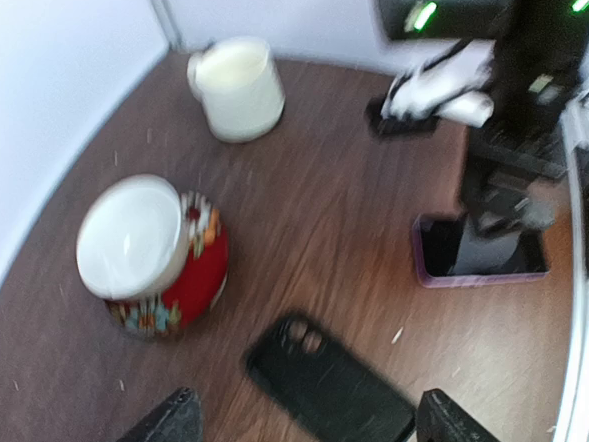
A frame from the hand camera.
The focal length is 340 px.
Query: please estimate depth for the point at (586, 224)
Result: 29.0 cm
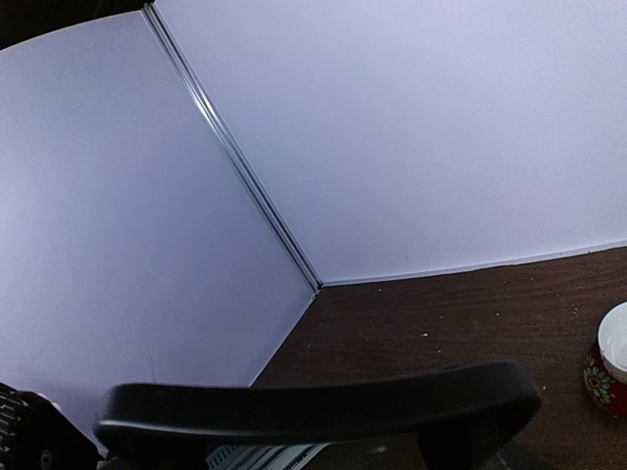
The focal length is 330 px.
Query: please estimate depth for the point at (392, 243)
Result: 76.7 cm
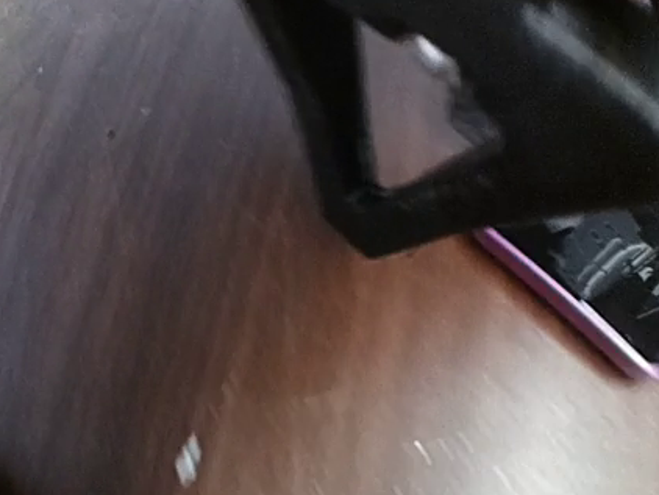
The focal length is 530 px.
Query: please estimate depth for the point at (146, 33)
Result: 17.4 cm
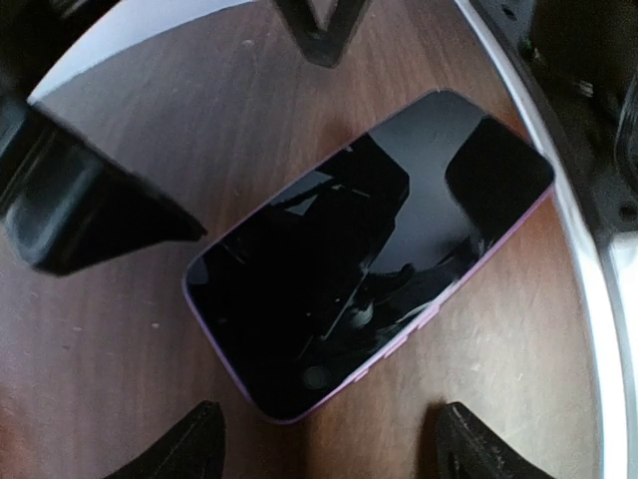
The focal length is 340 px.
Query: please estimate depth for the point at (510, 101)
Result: 13.8 cm
